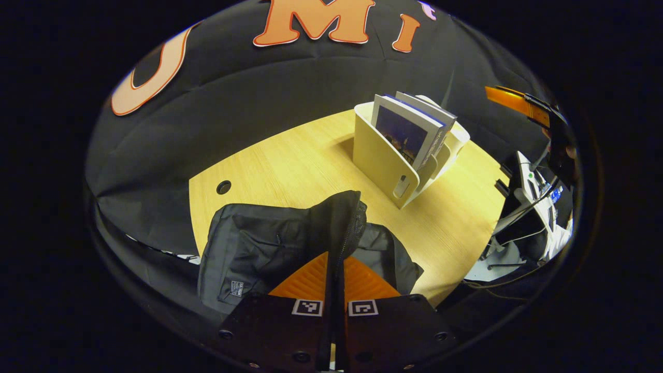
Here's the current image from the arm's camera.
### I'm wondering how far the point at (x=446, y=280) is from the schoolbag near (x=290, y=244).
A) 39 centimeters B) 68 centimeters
A

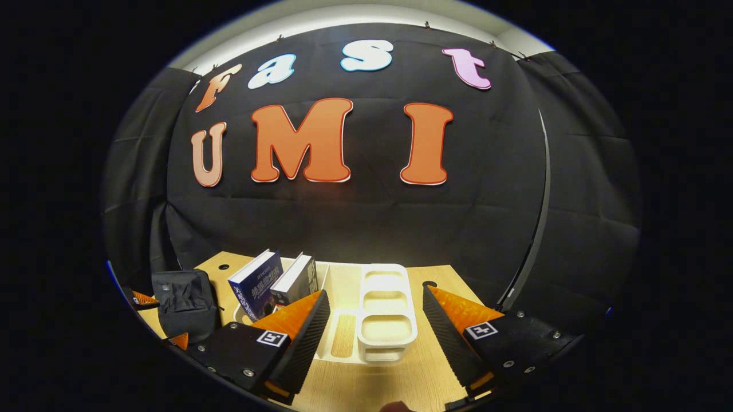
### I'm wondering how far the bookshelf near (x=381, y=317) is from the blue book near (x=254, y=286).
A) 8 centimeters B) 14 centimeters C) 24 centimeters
C

